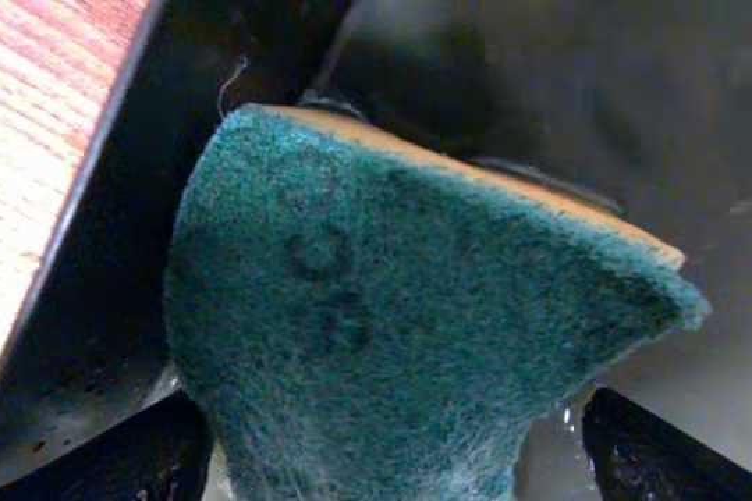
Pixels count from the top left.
camera-to-sponge at (396, 320) distance	63 millimeters.
claw alignment to the sponge at (396, 320)	1 millimeter right and 36 millimeters up.
